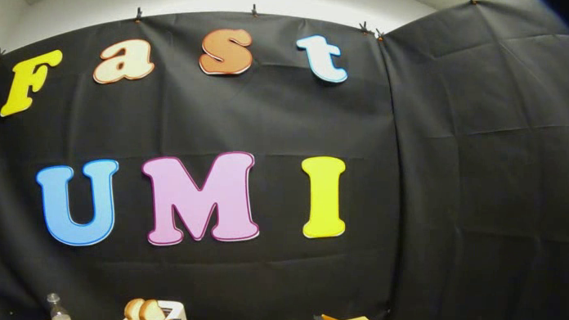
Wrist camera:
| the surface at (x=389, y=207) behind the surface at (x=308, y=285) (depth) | 20.1 centimetres |
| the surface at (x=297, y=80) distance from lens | 105.9 centimetres |
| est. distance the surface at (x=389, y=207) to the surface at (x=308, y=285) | 49.9 centimetres |
